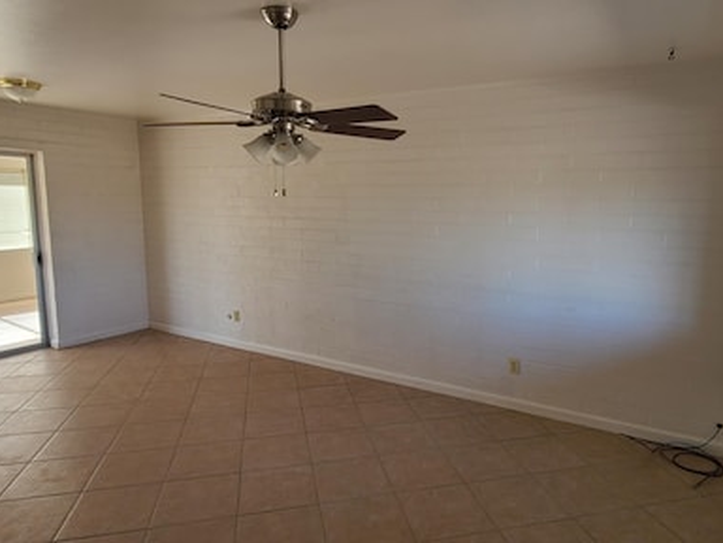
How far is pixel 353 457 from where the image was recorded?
3.05m

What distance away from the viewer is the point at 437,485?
2.73 m

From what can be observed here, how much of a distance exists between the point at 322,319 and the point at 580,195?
2471 mm

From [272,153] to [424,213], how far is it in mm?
1780

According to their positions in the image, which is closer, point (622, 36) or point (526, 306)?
point (622, 36)

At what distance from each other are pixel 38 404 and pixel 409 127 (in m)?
3.54

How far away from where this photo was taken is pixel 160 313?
586 cm

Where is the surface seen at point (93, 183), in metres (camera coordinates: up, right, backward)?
(0.91, -2.79, -5.27)

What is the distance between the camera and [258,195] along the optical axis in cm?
481

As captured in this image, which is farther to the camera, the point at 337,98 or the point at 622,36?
the point at 337,98

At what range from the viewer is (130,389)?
4154mm

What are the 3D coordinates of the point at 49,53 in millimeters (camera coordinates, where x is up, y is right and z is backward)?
(1243, -1774, -2891)

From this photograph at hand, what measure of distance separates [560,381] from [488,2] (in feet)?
8.30

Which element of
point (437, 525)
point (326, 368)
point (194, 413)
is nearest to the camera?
point (437, 525)

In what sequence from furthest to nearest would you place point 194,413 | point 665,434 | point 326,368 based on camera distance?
point 326,368
point 194,413
point 665,434

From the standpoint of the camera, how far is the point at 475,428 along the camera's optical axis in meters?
3.39

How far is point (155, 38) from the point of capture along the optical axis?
2594mm

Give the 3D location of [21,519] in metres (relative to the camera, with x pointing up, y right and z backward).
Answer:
(-1.22, -1.67, -2.50)

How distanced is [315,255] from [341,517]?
8.17 feet

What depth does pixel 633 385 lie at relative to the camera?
126 inches

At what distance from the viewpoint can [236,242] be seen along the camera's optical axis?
16.6 feet

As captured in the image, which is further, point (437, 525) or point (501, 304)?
point (501, 304)

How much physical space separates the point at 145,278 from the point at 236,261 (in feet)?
4.80
